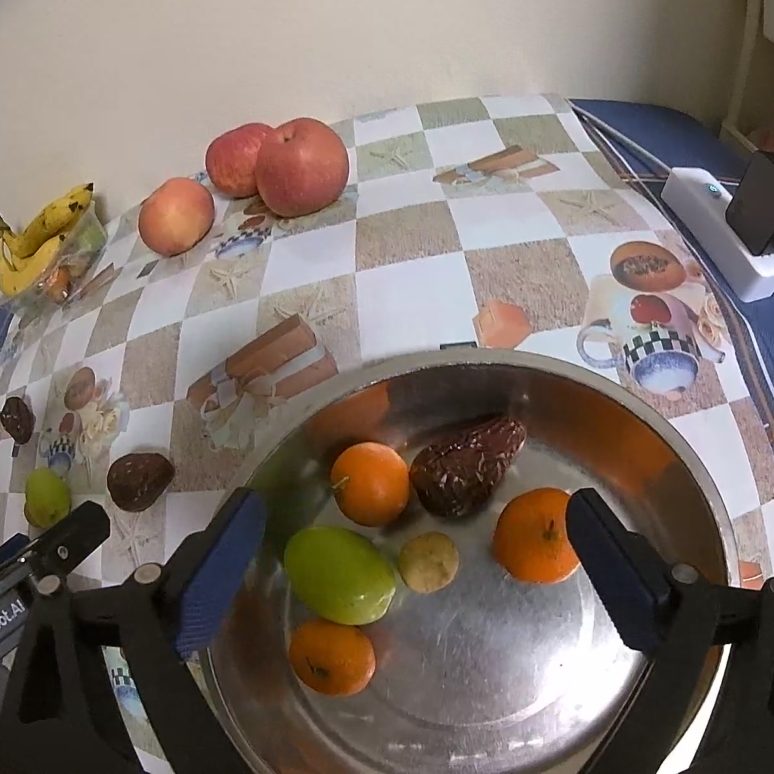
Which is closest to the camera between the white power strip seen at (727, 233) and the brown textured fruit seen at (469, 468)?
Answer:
The brown textured fruit is closest.
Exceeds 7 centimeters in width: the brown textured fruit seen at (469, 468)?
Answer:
No
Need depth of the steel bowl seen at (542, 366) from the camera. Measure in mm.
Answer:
Close to 164 millimeters.
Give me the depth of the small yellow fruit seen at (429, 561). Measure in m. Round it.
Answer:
I'd say 0.15 meters.
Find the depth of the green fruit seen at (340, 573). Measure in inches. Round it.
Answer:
5 inches, roughly.
